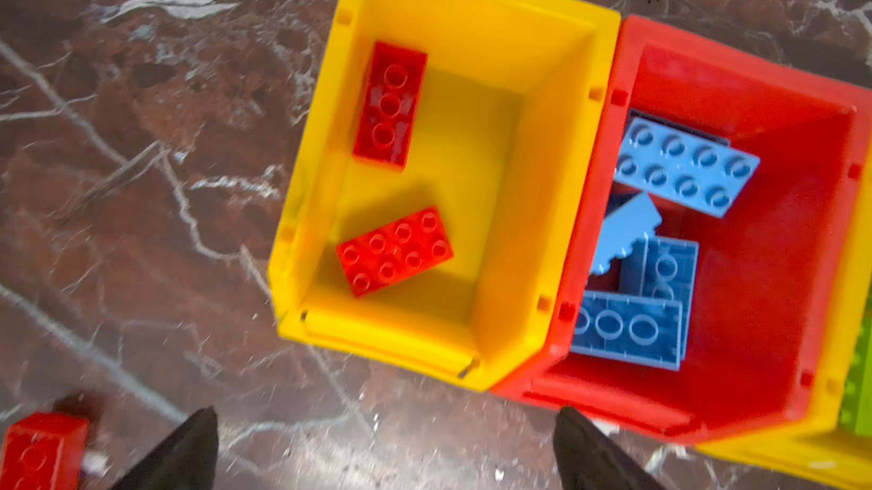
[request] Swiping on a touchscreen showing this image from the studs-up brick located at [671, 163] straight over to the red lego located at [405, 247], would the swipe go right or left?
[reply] Left.
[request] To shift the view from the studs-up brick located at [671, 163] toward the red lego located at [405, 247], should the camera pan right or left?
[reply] Left.
